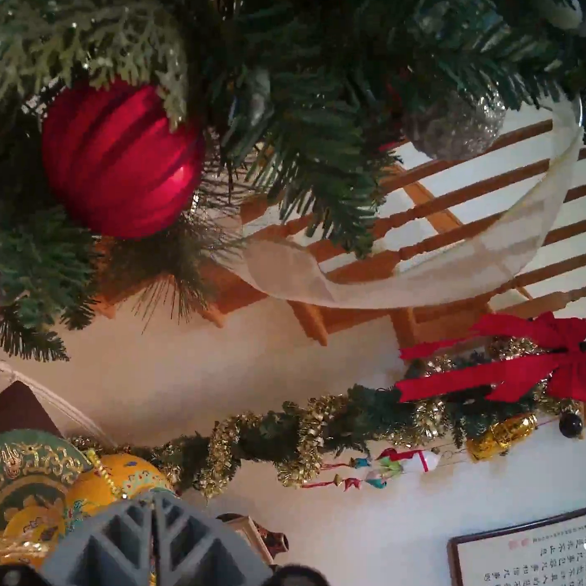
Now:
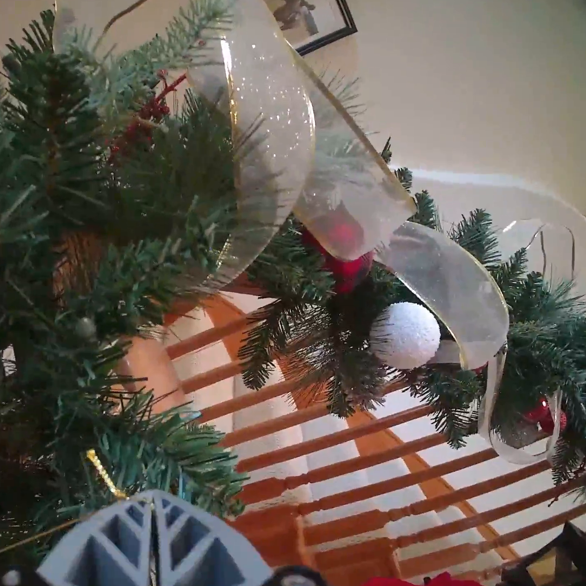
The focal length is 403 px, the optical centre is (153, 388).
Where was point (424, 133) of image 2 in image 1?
out of view
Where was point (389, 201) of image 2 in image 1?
out of view
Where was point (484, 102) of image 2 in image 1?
out of view
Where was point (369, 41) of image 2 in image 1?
out of view
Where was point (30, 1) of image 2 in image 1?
out of view
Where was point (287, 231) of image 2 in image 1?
out of view
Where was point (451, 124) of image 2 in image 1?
out of view
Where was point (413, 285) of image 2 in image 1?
out of view
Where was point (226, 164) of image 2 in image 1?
out of view
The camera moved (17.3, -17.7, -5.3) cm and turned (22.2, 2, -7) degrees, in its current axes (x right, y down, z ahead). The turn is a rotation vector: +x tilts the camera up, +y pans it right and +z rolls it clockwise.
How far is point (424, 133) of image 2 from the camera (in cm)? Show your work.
Match in image 1: out of view, so can't triangulate
Estimated depth ≈ 131.6 cm
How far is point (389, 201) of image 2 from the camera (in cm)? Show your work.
Match in image 1: out of view, so can't triangulate
Estimated depth ≈ 24.3 cm
